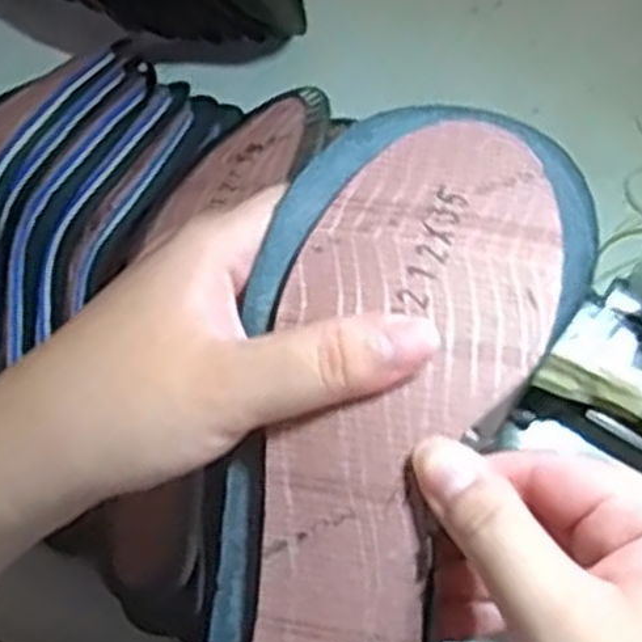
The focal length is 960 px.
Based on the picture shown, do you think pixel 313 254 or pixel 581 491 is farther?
pixel 313 254

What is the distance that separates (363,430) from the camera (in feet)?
0.891

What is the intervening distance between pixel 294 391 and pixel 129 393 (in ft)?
0.147

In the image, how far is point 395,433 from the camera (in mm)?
270

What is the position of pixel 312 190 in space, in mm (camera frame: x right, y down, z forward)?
(-2, -39, 293)

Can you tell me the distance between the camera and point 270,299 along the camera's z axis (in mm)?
285

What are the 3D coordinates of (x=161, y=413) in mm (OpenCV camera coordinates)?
(-43, 25, 260)

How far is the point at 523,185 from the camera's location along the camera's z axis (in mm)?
296

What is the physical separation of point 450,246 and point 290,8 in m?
0.261

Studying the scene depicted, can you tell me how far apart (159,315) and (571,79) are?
1.097 ft

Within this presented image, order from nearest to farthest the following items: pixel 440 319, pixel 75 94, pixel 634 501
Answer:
pixel 634 501
pixel 440 319
pixel 75 94

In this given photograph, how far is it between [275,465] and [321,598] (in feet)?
0.136

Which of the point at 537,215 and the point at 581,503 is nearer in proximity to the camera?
the point at 581,503

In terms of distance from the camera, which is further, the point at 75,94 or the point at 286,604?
the point at 75,94

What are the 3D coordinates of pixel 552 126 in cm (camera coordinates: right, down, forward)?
(12.3, -10.3, 51.4)

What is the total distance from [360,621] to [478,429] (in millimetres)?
67

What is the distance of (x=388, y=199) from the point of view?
11.42 inches

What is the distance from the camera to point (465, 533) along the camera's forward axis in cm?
25.2

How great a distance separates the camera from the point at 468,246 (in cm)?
28.3

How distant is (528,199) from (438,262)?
3.8cm

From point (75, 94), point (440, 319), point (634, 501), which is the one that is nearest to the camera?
point (634, 501)

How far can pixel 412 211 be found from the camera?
0.288 meters

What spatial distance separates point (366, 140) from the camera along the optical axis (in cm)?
30.3
